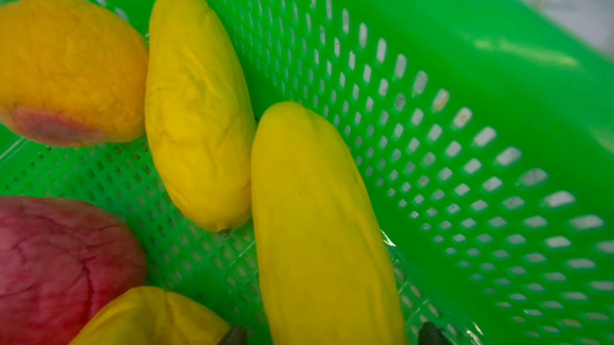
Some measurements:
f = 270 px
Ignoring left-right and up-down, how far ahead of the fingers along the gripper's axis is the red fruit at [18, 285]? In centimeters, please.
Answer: 0.8 centimeters.
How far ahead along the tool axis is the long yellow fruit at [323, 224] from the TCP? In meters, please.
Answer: 0.012 meters.
